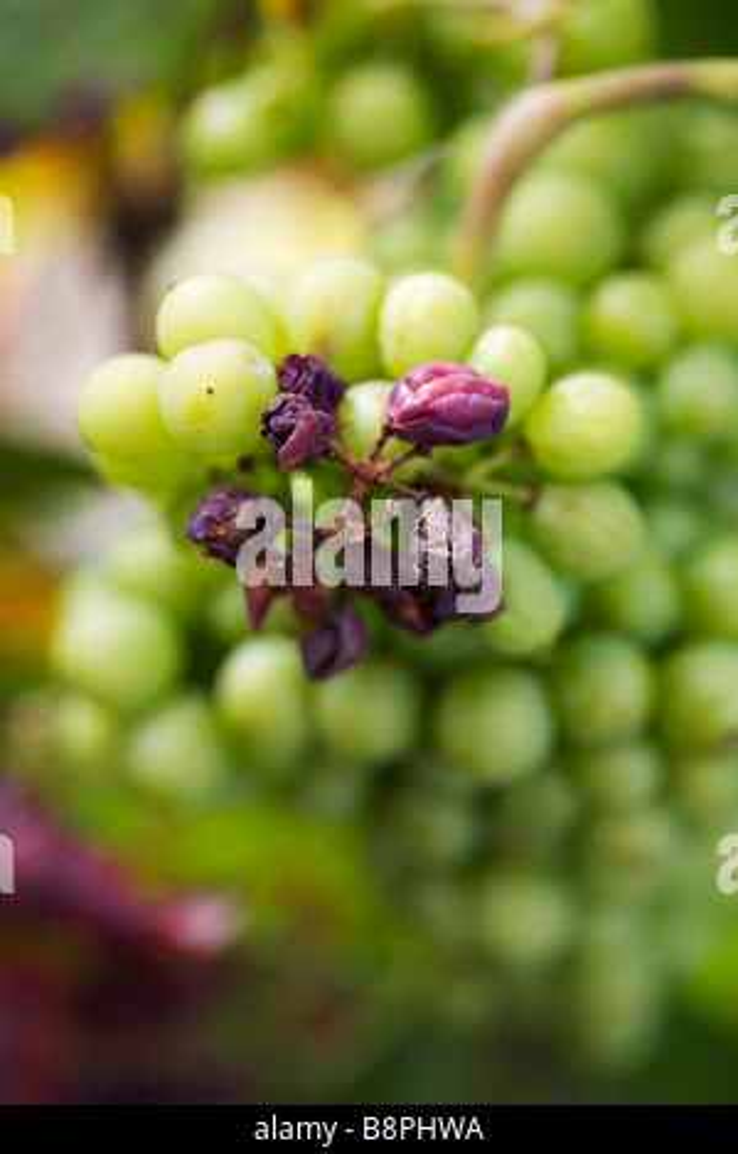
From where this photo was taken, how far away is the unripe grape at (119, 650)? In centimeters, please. 24.4 centimeters
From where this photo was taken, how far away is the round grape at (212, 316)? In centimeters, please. 20.4 centimeters
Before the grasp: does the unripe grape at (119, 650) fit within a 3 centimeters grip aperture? yep
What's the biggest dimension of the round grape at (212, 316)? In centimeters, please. 1.1 centimeters
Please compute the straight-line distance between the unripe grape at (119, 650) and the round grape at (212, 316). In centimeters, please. 5.5 centimeters
